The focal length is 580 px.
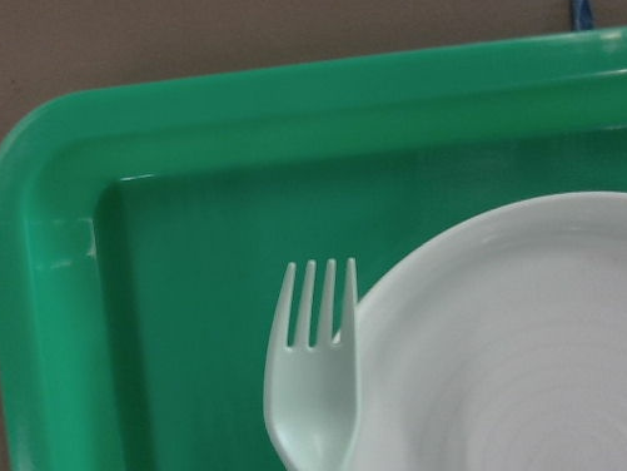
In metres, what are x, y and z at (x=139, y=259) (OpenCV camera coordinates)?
(-0.061, 0.009, 0.200)

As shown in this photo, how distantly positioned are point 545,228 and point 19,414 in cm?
17.2

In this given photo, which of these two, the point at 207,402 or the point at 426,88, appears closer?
the point at 426,88

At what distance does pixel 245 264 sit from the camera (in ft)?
0.66

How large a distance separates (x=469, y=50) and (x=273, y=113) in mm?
58

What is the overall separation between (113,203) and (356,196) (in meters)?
0.08

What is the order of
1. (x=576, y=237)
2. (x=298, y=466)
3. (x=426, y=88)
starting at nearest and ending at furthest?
(x=298, y=466), (x=426, y=88), (x=576, y=237)

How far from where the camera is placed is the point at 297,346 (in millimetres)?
154

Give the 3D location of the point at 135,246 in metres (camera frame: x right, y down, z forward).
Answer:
(-0.062, 0.004, 0.200)

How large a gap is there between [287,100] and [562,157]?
0.10 metres

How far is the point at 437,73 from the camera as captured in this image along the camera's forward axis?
16.8 cm

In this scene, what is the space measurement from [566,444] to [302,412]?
4.06 inches

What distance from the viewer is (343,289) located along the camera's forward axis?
0.17 m

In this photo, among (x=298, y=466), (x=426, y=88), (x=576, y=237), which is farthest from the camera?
(x=576, y=237)

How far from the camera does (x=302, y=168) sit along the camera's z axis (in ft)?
0.66

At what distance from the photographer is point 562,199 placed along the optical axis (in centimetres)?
18.0

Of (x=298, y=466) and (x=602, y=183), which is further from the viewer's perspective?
(x=602, y=183)

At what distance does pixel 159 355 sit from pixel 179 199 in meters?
0.06

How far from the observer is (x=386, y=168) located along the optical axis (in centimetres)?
20.1

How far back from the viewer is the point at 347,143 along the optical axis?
19.3 centimetres

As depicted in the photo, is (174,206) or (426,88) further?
(174,206)

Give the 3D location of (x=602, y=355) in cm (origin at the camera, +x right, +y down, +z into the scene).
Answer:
(9.5, 4.0, 19.8)

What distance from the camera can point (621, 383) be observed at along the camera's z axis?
19.8cm
